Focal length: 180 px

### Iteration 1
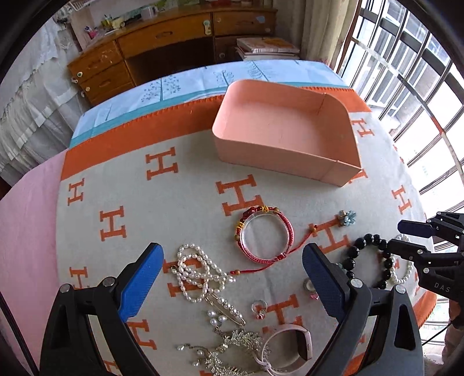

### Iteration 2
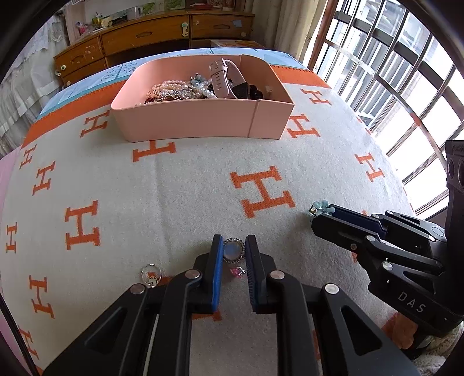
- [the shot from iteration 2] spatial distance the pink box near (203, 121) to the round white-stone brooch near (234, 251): 12 cm
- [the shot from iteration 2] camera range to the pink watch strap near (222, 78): 15 cm
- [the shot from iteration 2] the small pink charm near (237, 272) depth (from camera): 12 cm
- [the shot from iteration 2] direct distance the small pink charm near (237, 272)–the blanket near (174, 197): 8 cm
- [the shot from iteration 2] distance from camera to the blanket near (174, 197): 14 cm
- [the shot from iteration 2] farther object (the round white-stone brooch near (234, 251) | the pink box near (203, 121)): the pink box
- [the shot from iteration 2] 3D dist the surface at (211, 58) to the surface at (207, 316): 29 cm
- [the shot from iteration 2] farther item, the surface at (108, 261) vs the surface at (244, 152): the surface at (244, 152)
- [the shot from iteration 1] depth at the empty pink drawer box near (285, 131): 25 cm
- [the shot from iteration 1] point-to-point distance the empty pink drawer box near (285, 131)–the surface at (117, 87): 108 cm
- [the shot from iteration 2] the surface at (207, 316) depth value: 10 cm
